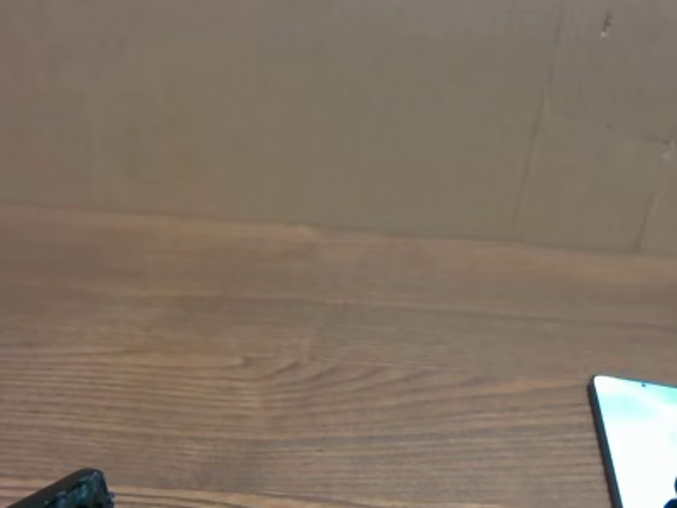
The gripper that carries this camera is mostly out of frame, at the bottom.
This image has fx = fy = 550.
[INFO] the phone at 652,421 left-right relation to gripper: Right
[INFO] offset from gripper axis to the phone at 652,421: Right: 18.3 centimeters / down: 15.8 centimeters
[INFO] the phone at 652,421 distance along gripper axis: 22.3 centimeters
